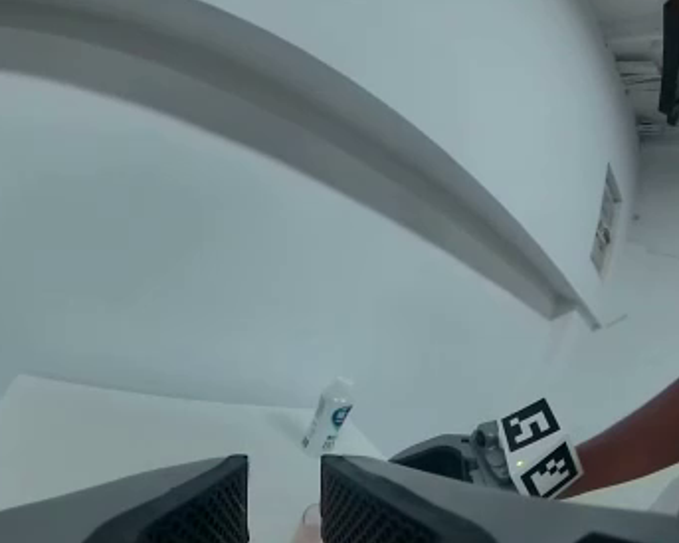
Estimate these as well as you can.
Find the real distance, not the image one, between the surface at <74, 466> and the surface at <250, 464>.
A: 603 millimeters B: 304 millimeters
=> B: 304 millimeters
Find the real distance, not the image one, between the surface at <96, 520> and the surface at <121, 405>.
A: 1103 millimeters B: 3889 millimeters C: 588 millimeters D: 2071 millimeters
=> C: 588 millimeters
Find the real distance, not the image one, between the surface at <387, 524> and the surface at <428, 296>.
A: 225 millimeters B: 572 millimeters C: 912 millimeters D: 359 millimeters
=> C: 912 millimeters
Is the separation between the surface at <74, 466> and the camera under 200 millimeters?
A: Yes B: No
=> B: No
What distance is the surface at <387, 524> from the camera at?
A: 69 millimeters B: 45 millimeters
=> A: 69 millimeters
Distance of the surface at <428, 296> from the lens?
A: 1668 millimeters B: 941 millimeters
=> B: 941 millimeters
Tell me the distance from the viewpoint to the surface at <121, 405>.
A: 238 millimeters B: 454 millimeters
=> B: 454 millimeters
Depth reading at the surface at <250, 464>?
A: 461 millimeters B: 767 millimeters
=> A: 461 millimeters
